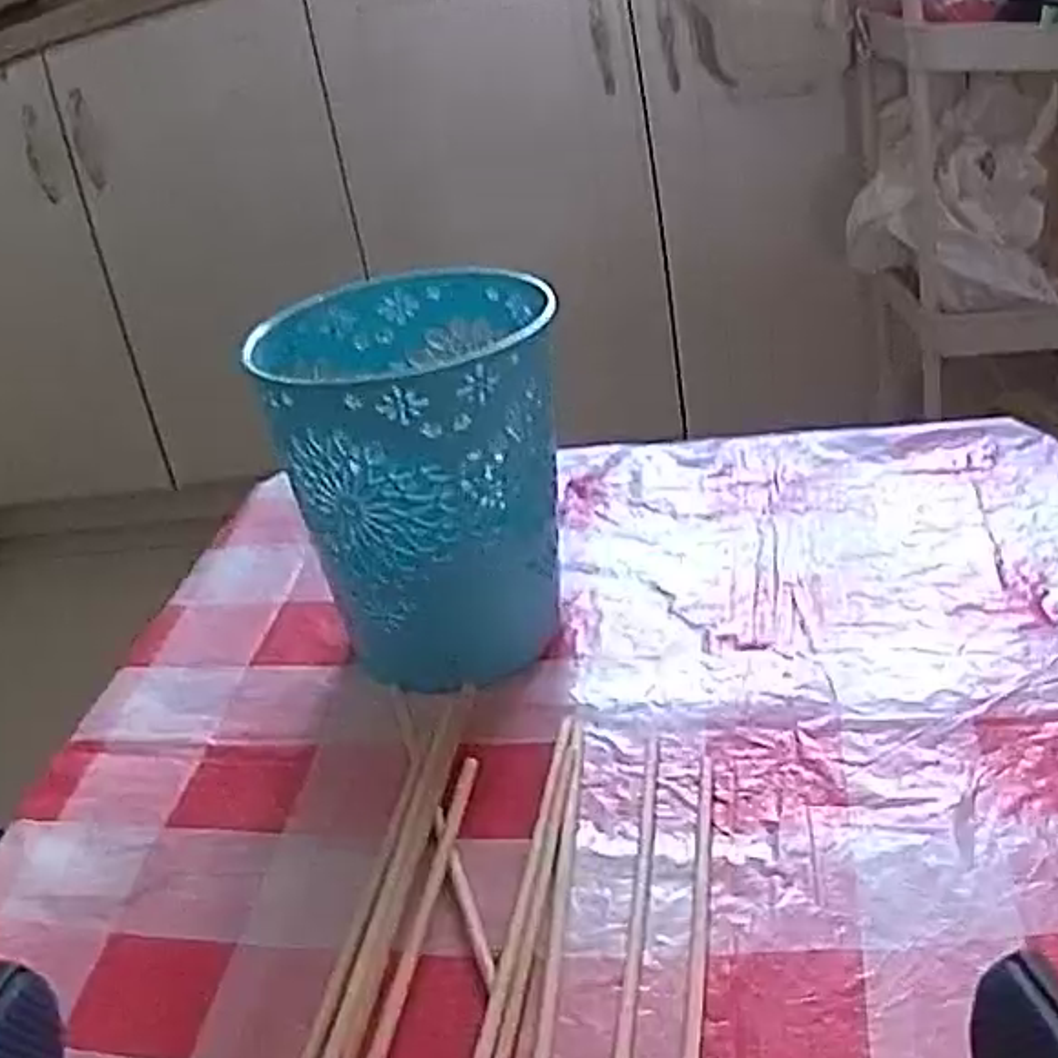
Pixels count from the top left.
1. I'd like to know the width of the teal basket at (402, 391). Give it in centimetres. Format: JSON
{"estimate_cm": 11.0}
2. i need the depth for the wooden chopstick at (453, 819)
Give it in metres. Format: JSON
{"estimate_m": 0.428}
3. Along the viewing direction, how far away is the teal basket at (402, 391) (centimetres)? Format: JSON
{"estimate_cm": 40.9}
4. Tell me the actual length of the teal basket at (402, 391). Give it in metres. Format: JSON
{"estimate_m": 0.195}
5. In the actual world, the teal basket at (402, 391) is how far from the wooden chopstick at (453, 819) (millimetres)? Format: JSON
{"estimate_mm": 163}
